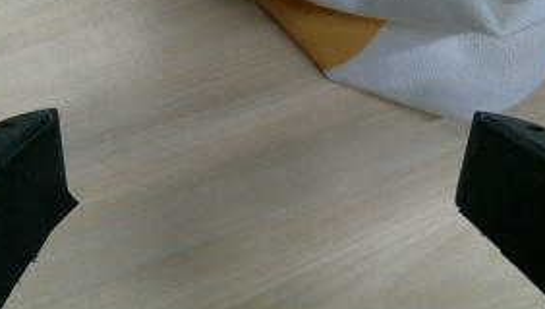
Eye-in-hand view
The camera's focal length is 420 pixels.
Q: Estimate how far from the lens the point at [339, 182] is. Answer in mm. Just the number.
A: 142
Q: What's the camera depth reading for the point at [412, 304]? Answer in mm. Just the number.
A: 142
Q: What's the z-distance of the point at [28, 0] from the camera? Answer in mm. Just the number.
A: 131
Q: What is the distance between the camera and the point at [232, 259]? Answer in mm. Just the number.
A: 134
